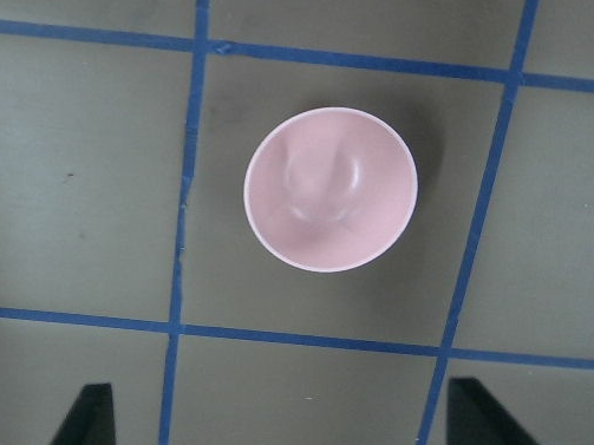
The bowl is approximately 12.0 centimetres in width.
